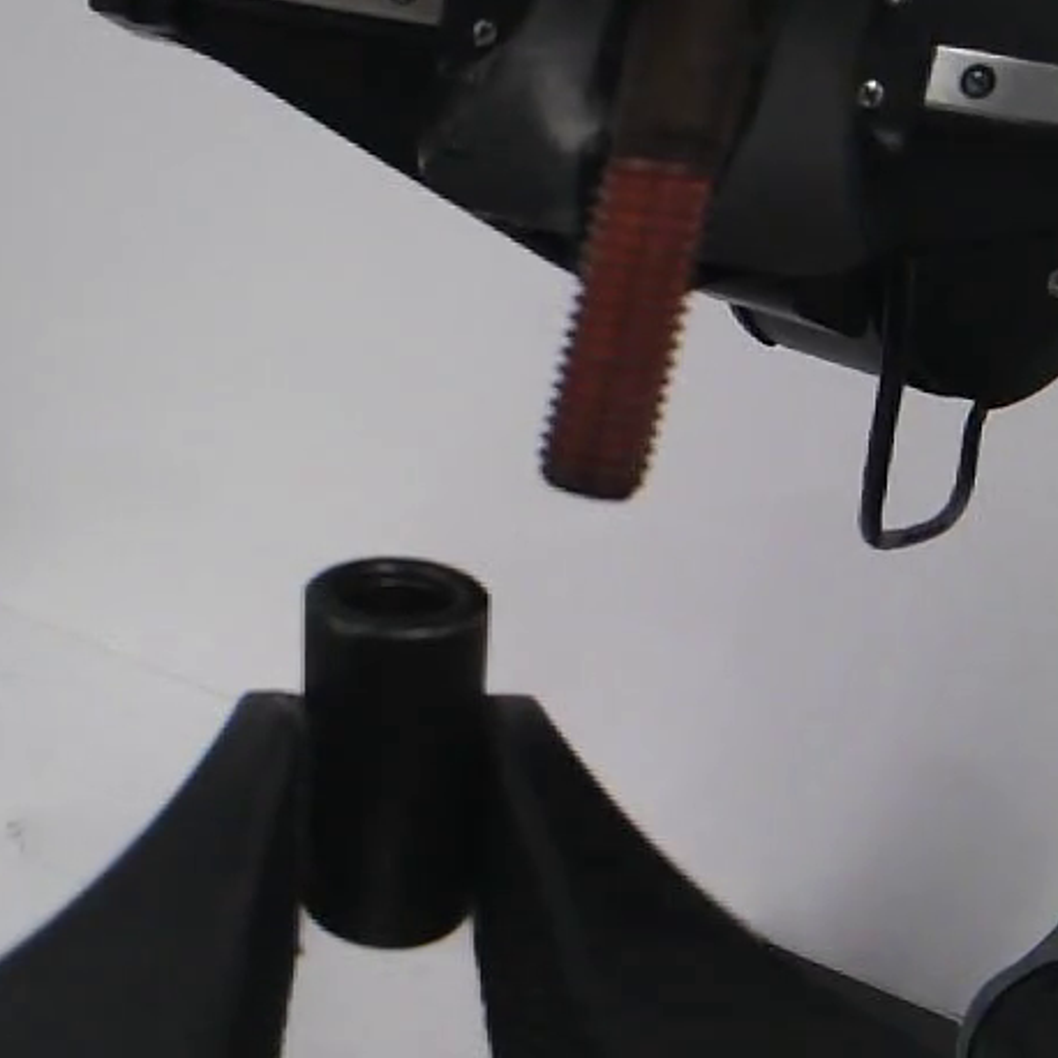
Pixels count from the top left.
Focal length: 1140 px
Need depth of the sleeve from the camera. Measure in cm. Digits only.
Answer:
10.2
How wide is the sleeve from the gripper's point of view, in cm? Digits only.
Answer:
1.7
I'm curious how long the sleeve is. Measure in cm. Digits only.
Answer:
3.6
